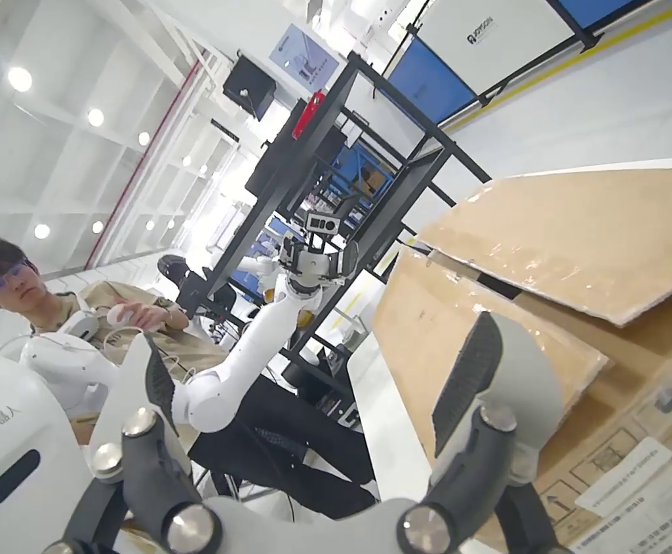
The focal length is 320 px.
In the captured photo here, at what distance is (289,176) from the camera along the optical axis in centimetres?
95.7

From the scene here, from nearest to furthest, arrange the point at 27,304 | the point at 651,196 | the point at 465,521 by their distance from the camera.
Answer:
the point at 465,521 → the point at 651,196 → the point at 27,304

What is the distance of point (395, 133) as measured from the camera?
373.5 cm

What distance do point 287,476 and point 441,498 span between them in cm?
105.6

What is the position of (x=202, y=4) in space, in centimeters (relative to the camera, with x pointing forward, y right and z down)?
(317.4, -133.8, -272.9)

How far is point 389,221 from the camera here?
0.925 m

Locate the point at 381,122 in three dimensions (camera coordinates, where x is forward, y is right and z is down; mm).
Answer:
(3678, 501, -1698)

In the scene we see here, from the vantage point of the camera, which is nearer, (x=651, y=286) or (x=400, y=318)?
(x=651, y=286)

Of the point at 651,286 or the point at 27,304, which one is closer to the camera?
the point at 651,286

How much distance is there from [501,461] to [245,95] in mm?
3933

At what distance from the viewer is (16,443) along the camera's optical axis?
0.300 meters

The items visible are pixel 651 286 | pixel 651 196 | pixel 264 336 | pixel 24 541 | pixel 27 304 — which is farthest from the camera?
pixel 27 304

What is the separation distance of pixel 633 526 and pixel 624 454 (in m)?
0.063

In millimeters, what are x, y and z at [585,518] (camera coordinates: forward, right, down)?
(154, 132, 128)

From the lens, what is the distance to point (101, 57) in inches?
156.39

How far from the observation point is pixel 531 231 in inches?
10.05

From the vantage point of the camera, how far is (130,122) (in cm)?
474.2

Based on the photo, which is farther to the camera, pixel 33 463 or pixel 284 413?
pixel 284 413

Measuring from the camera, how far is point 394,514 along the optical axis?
6.1cm

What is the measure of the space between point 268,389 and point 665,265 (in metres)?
1.055

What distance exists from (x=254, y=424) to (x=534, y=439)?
1061mm

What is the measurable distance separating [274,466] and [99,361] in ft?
2.059

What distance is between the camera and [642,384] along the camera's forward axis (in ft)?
0.435
